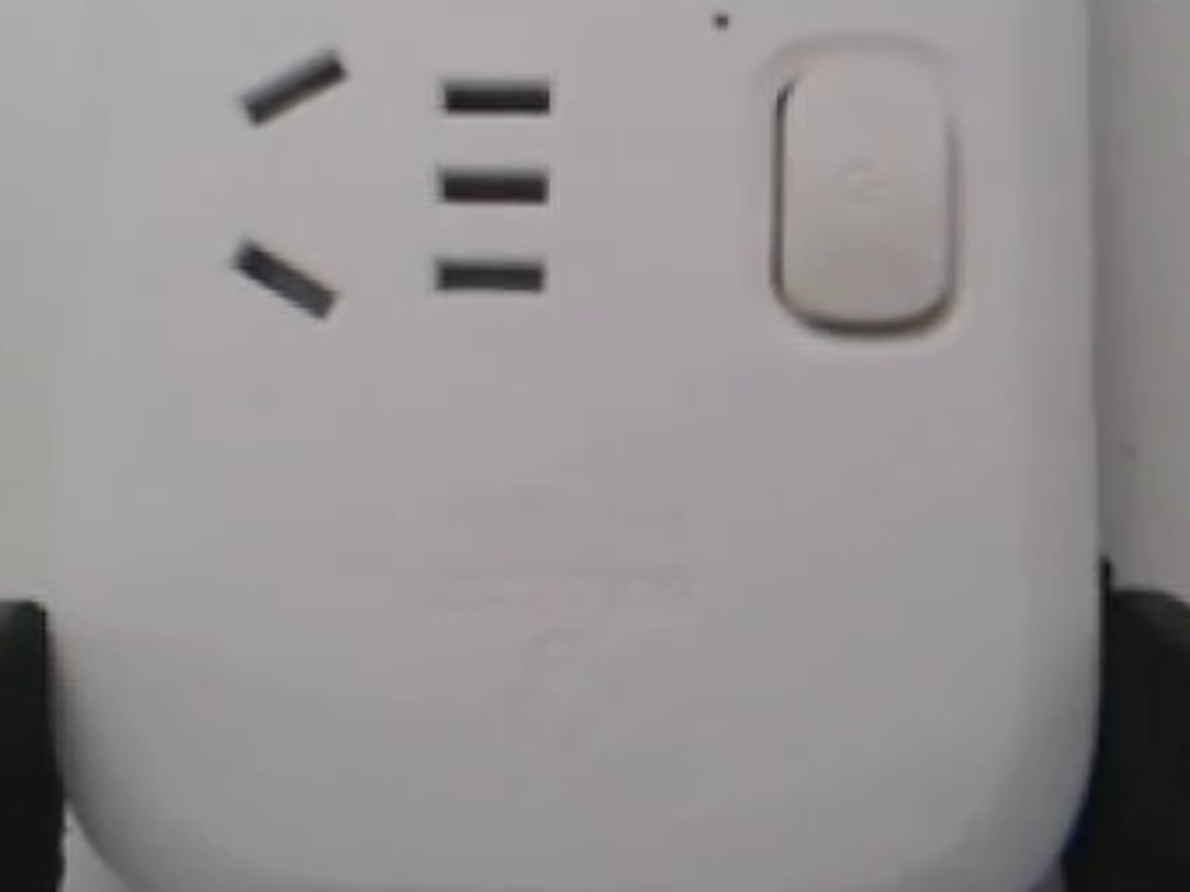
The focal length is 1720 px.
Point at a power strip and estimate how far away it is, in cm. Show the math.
Location: (565, 372)
Opposite edges: (99, 264), (1093, 264)
Apparent span = 1093 - 99 = 994 px
Physical span ≈ 6.7 cm
Depth = focal length * physical span / apparent span = 1720 * 6.7 / 994 = 11.6 cm
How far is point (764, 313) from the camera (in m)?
0.112
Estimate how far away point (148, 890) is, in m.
0.112
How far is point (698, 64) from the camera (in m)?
0.115
